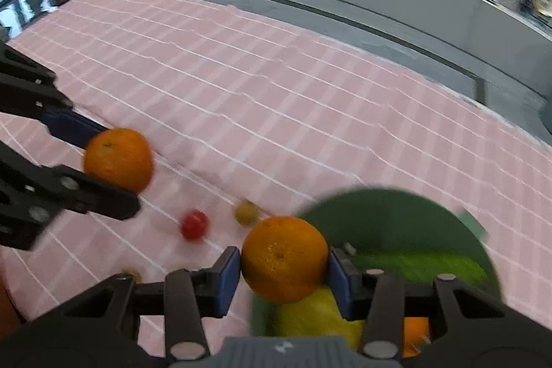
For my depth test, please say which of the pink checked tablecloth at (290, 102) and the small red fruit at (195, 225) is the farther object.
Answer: the pink checked tablecloth
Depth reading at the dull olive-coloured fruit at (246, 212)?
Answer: 30.2 centimeters
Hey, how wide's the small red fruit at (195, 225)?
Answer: 2.9 centimeters
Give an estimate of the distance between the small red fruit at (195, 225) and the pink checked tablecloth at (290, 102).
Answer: 21.4 centimeters
